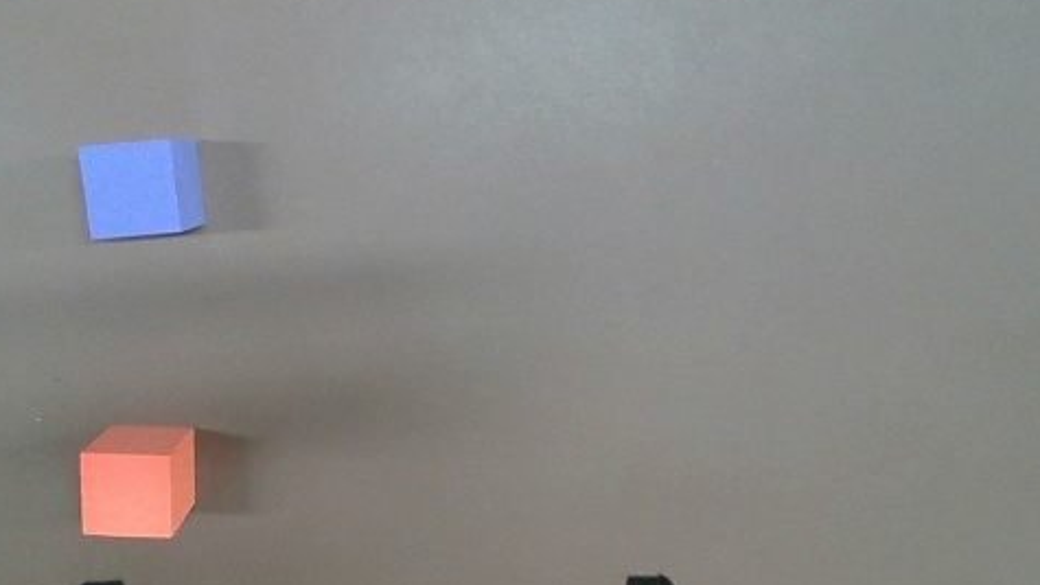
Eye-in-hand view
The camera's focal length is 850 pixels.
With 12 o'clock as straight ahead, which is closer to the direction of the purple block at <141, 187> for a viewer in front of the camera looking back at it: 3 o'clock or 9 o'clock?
3 o'clock
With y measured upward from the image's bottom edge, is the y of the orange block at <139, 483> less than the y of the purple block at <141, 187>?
yes
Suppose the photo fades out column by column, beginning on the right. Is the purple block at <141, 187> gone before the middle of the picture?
no
